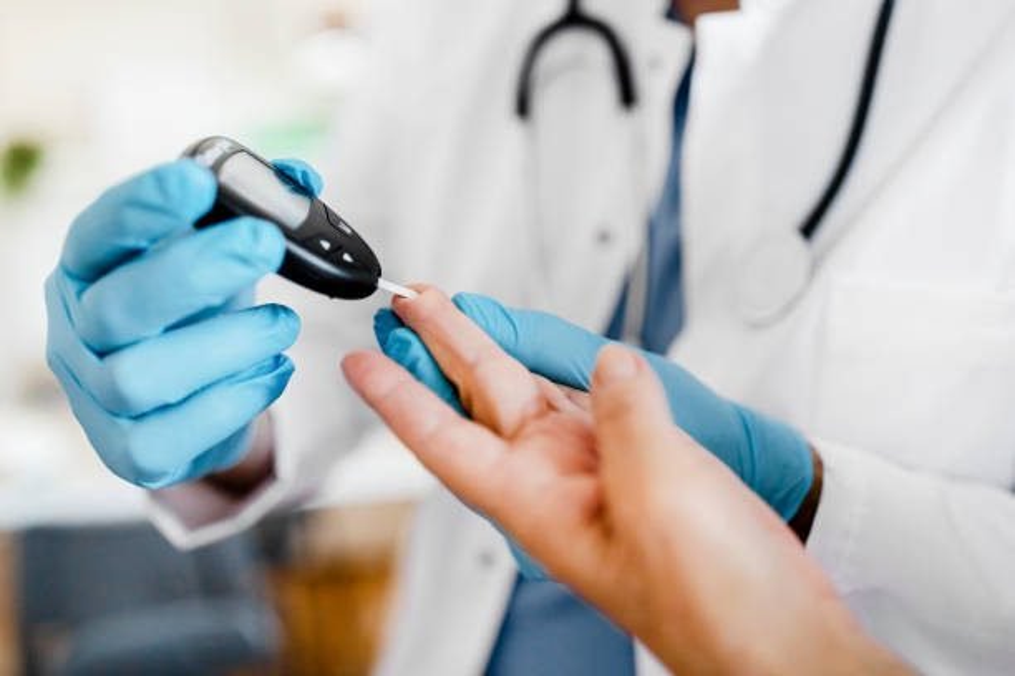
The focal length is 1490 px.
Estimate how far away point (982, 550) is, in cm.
59.2
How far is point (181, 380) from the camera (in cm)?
55.9
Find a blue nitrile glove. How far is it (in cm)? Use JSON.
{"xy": [574, 366], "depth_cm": 59.0}
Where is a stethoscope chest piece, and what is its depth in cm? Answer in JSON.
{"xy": [772, 277], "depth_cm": 66.4}
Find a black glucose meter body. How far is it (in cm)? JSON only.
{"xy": [296, 219], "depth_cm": 55.5}
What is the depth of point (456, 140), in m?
0.809
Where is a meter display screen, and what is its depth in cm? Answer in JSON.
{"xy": [264, 189], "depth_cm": 55.5}
